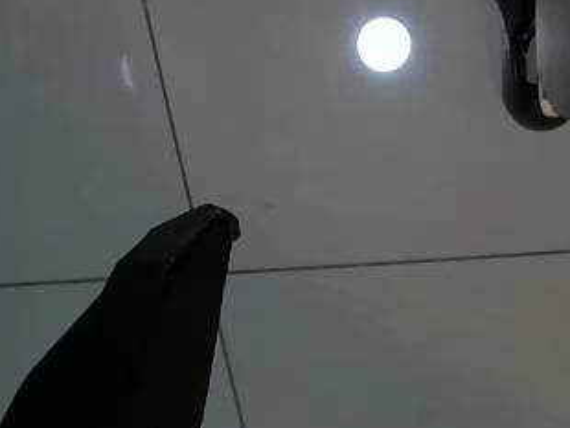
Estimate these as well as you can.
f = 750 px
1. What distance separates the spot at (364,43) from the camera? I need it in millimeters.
It's about 613mm away.
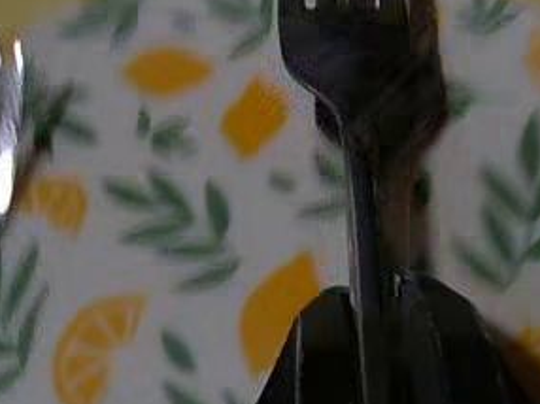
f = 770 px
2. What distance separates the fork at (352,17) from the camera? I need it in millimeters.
It's about 143mm away.
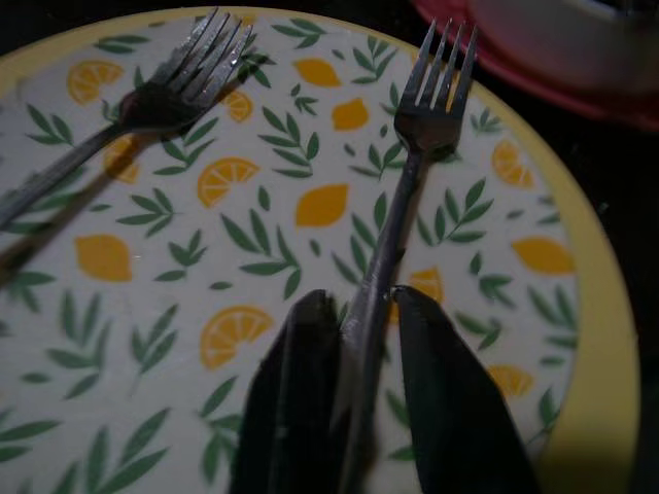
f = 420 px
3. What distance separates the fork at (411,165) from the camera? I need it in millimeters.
It's about 132mm away.
